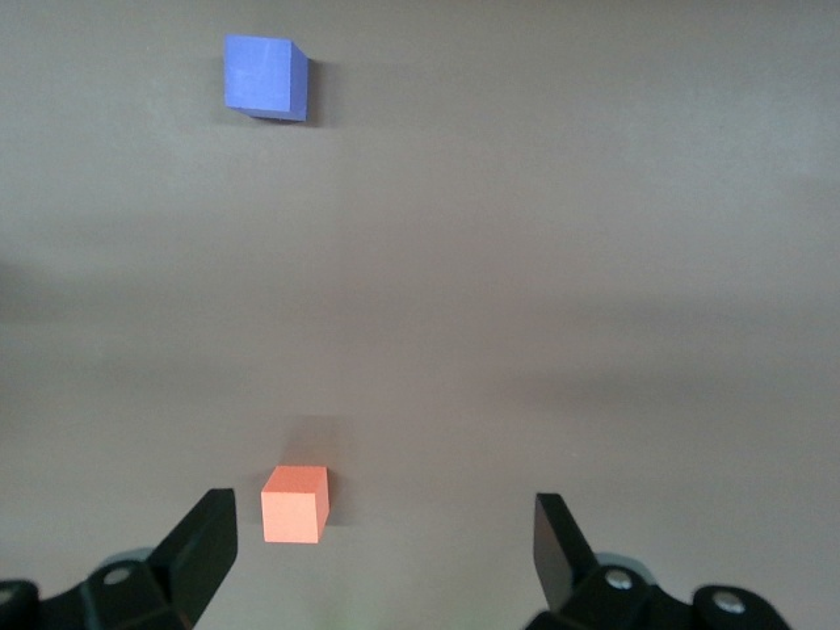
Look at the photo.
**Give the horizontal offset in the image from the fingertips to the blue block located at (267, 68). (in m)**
Roughly 0.126 meters left for the blue block located at (267, 68).

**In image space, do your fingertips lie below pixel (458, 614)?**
No.

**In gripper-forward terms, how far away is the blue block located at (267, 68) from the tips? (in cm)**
That'd be 31.9 centimeters.

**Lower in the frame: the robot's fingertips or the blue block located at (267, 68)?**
The robot's fingertips are lower in the frame.

